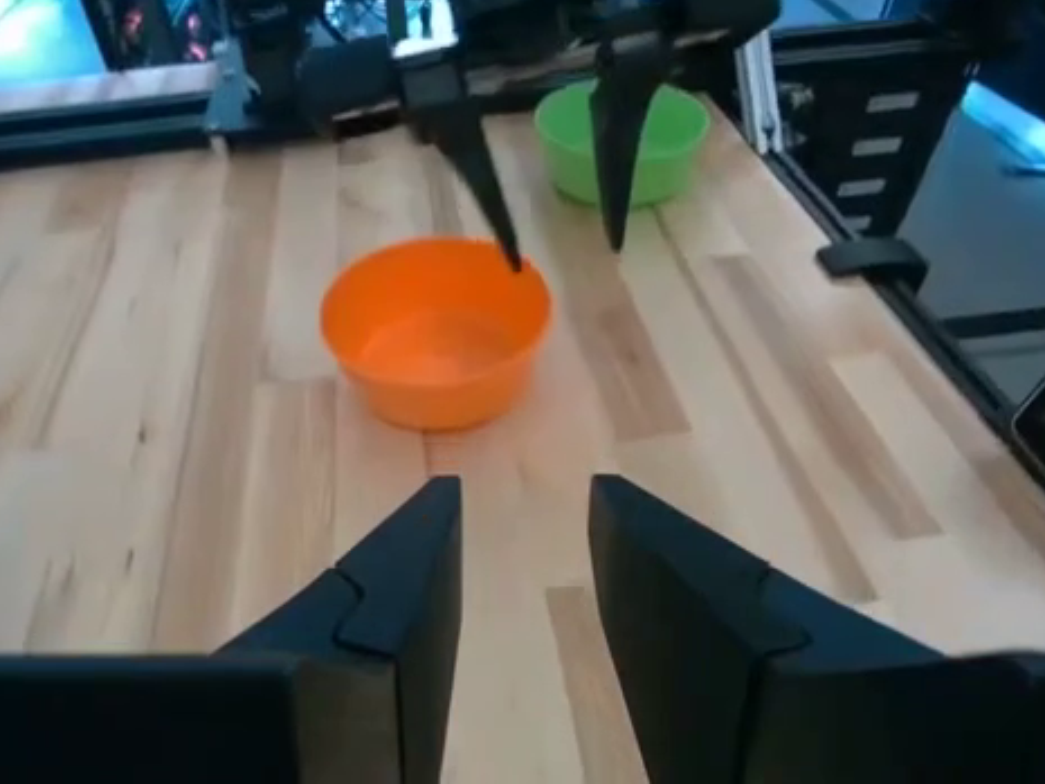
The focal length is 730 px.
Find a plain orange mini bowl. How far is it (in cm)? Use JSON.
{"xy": [437, 320], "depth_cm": 42.8}
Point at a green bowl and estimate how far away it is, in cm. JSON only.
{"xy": [675, 124], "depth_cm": 52.9}
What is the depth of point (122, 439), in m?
0.380
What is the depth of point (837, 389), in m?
0.376
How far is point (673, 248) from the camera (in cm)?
47.3
